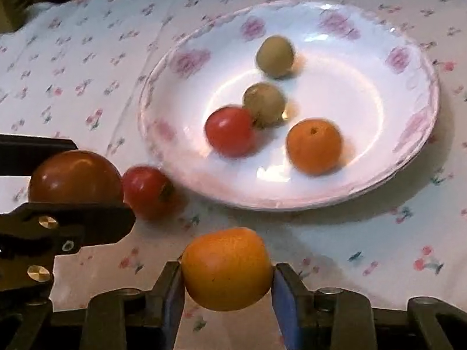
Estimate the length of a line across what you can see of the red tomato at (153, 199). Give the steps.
Actual span ≈ 3.5 cm
Edge pixels: (130, 168), (167, 217)
Span in pixels = √((167 − 130)² + (217 − 168)²) = 61 px
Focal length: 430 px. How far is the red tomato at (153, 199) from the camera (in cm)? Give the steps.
Depth = focal length × actual span / span in pixels = 430 × 3.5 / 61 = 24.7 cm
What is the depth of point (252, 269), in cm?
13.5
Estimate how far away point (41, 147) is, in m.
0.180
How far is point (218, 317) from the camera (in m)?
0.203
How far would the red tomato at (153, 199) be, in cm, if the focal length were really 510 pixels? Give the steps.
Depth = focal length × actual span / span in pixels = 510 × 3.5 / 61 = 29.3 cm
